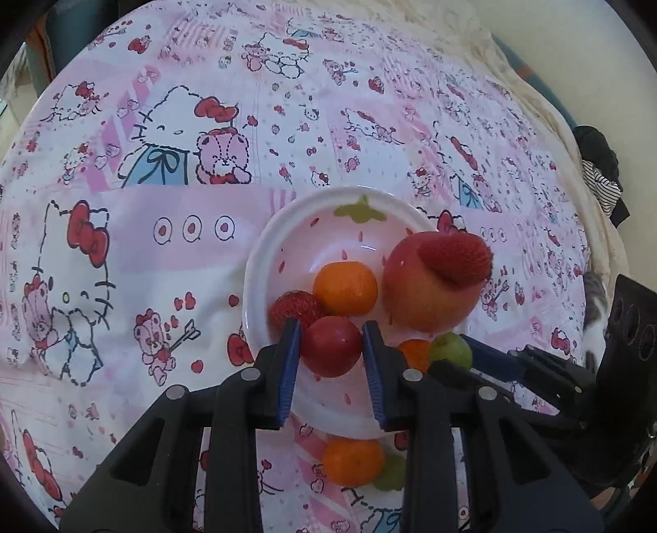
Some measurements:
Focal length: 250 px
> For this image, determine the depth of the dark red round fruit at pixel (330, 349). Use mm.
111 mm
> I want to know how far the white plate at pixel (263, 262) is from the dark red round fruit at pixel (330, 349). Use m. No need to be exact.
0.08 m
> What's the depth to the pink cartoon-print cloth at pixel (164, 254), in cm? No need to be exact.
14 cm
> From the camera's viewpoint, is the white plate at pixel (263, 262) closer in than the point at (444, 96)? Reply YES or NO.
YES
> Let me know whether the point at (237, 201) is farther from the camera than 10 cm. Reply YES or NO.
YES
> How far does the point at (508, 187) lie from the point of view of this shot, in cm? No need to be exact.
33 cm
